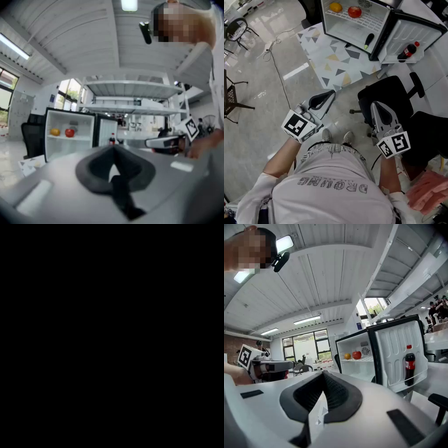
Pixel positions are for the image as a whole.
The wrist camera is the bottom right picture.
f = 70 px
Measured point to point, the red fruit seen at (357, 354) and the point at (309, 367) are 2.62 meters apart.
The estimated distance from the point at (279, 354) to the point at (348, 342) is 4.79 meters.
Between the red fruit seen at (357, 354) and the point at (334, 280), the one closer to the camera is the red fruit seen at (357, 354).
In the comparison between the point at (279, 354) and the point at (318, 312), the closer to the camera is the point at (318, 312).
